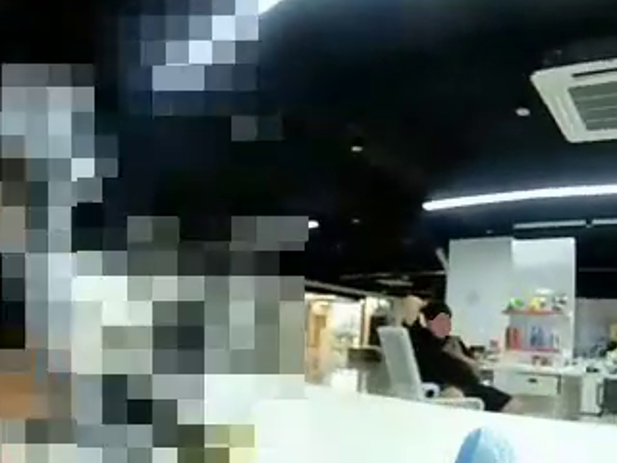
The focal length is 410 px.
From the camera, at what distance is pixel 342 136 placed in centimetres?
348.1

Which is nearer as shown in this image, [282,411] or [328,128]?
[282,411]

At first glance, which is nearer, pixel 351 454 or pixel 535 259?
pixel 351 454

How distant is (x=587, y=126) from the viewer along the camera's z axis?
7.373 ft

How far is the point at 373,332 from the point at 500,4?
4.707m

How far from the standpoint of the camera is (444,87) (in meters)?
2.599

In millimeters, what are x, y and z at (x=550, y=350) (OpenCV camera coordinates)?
(2337, 1113, 3332)

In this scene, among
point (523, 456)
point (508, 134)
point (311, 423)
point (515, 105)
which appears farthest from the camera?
point (508, 134)

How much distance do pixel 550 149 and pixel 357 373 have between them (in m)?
3.928

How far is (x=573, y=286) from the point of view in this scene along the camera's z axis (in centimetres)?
344.6

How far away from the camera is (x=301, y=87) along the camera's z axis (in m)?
2.933

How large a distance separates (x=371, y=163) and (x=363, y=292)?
2.389m

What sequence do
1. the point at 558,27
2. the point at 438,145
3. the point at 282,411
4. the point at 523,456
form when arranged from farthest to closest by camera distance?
the point at 438,145
the point at 558,27
the point at 282,411
the point at 523,456

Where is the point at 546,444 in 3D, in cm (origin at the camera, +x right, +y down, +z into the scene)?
(47.0, 42.5, 63.5)

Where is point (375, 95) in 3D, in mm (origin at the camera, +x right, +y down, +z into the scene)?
(436, -1012, 2871)

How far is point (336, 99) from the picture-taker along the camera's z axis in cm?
299.5

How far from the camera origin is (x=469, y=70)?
2.351m

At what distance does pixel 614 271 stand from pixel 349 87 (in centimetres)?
495.0

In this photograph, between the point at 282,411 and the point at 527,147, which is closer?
the point at 282,411

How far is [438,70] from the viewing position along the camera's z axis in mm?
2439

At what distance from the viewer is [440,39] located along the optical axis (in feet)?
7.123

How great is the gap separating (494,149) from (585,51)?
4.664 ft

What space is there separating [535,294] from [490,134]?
1840 mm
